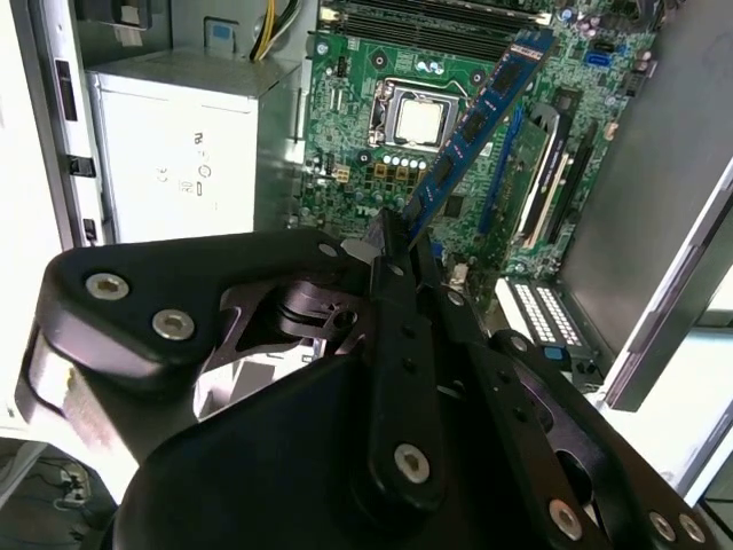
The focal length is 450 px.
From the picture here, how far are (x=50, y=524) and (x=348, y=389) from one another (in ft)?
9.65

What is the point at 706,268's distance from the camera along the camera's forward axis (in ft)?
0.79

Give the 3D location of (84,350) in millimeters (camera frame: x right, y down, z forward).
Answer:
(-44, 12, 71)

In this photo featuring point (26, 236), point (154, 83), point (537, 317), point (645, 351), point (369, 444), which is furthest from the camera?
point (537, 317)

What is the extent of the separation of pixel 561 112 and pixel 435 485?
287mm

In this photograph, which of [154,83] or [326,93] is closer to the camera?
[154,83]

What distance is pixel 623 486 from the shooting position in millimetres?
85

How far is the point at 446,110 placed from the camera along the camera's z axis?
1.145 feet

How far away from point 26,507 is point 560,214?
9.318 feet

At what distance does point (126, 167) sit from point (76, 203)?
0.107 ft

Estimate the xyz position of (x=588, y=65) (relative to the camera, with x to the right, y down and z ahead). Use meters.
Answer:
(0.165, -0.153, 0.332)

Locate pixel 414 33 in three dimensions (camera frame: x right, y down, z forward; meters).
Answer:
(0.035, -0.170, 0.322)

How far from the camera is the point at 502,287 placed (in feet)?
1.34

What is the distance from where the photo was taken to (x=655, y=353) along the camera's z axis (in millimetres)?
272

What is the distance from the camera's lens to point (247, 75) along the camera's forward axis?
271 millimetres

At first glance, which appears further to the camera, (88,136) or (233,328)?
(88,136)

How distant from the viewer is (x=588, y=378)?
1.039 feet

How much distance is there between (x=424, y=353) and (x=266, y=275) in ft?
0.12

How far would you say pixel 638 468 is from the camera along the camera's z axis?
0.09 m

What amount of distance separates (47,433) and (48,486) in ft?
8.98

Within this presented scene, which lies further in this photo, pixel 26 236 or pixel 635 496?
pixel 26 236

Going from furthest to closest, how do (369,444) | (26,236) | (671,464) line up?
1. (671,464)
2. (26,236)
3. (369,444)

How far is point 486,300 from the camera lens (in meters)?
0.37
